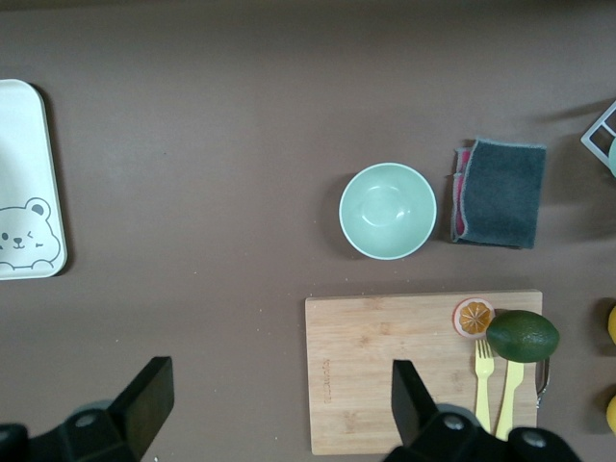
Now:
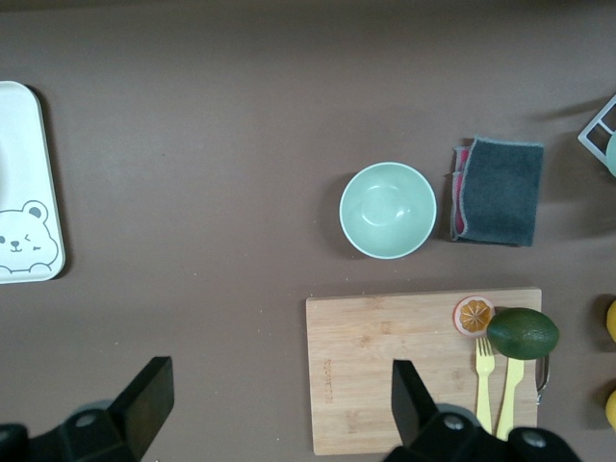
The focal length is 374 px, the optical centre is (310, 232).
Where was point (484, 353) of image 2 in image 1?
[484, 355]
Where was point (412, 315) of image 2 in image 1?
[411, 316]
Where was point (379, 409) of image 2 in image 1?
[378, 410]
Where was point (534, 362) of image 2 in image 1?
[534, 365]
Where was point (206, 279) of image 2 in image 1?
[206, 278]
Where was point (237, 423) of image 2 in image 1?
[235, 421]
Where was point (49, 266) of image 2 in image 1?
[51, 263]
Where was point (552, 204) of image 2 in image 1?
[554, 206]
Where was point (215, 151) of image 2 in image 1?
[216, 150]
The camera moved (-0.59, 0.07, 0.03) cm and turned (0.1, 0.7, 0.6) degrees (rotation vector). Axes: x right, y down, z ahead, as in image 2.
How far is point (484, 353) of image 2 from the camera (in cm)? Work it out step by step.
Same point in image 1: (484, 355)
Lens distortion: small
With the camera's turn undone = (484, 355) rotated by (-0.1, -0.7, -0.6) degrees = (480, 353)
Disparity in x = 480 − 484 = -4 px, too small to triangulate
Depth ≈ 51.8 cm
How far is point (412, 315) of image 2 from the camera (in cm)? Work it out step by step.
Same point in image 1: (411, 316)
Lens distortion: small
With the camera's turn undone = (411, 316) rotated by (-0.1, -0.7, -0.6) degrees = (407, 315)
Disparity in x = 407 − 412 = -5 px, too small to triangulate
Depth ≈ 51.8 cm
